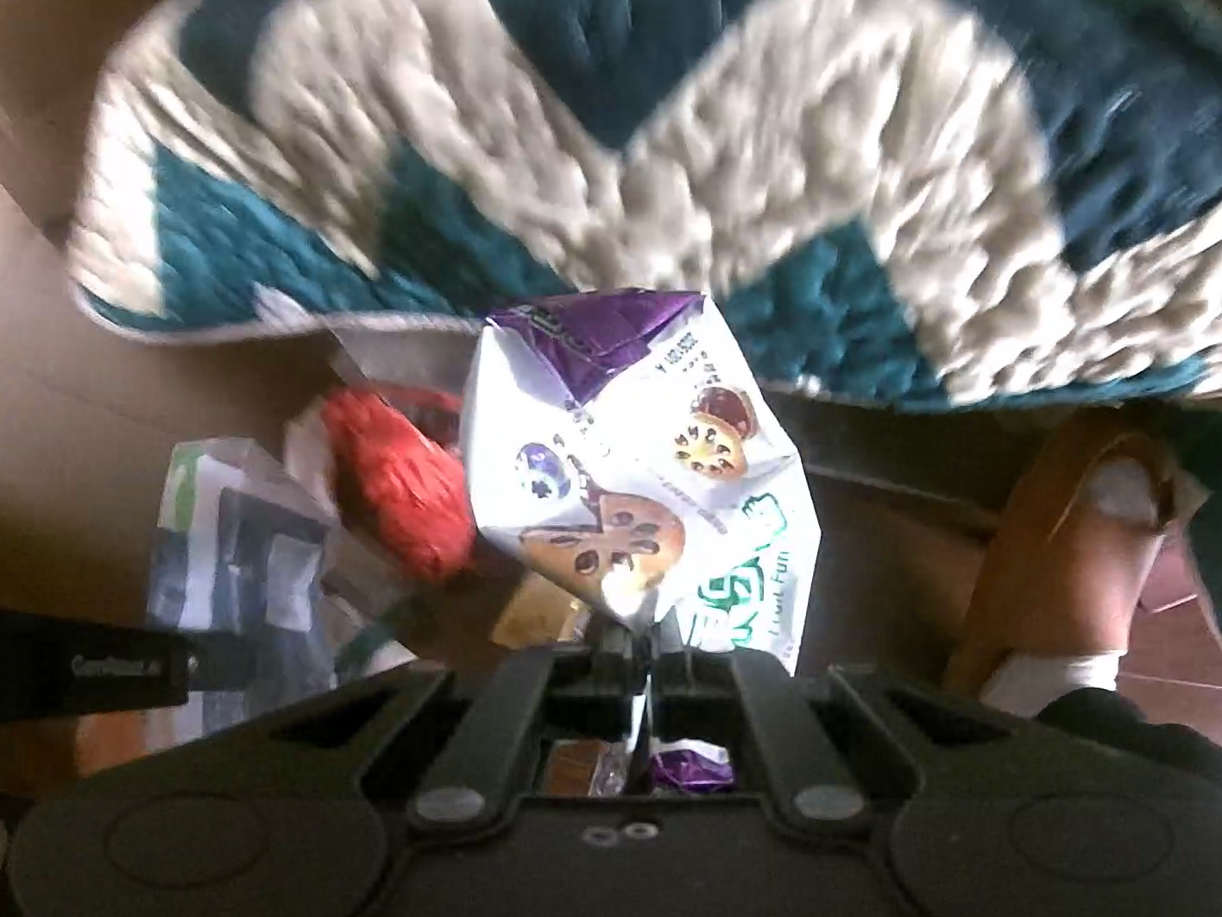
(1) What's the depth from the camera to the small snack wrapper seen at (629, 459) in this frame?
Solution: 5.4 in
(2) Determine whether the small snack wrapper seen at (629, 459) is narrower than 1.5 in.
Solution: nope
